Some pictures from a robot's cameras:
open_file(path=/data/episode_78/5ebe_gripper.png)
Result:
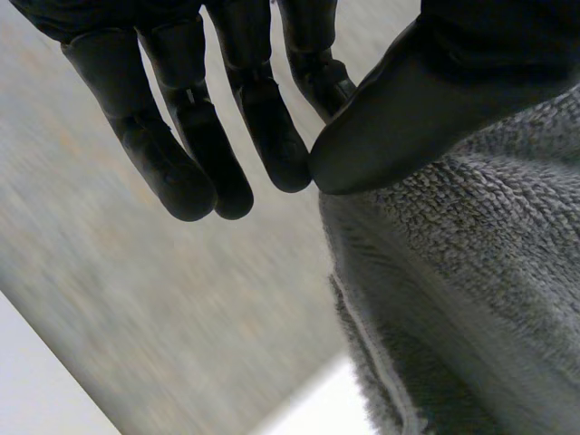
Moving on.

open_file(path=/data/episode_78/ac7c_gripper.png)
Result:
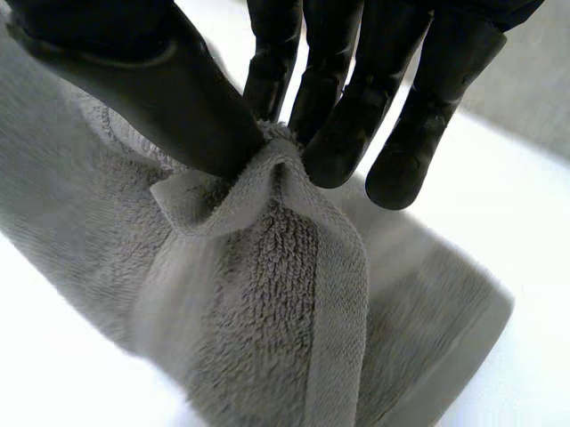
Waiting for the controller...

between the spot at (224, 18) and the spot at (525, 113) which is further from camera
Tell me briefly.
The spot at (224, 18), I'd say.
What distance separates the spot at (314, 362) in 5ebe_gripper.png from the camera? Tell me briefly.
It's about 61.6 cm away.
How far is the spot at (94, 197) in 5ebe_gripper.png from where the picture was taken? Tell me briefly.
Roughly 58.4 cm.
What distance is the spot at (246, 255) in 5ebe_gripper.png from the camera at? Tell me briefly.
It's about 61.4 cm away.
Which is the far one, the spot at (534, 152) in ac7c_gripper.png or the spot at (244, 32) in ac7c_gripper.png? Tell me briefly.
Farther: the spot at (244, 32) in ac7c_gripper.png
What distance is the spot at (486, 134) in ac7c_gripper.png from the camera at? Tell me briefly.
51.4 cm or so.
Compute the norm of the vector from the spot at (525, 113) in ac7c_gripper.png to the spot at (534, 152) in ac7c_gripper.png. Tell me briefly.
Somewhere around 6.6 cm.
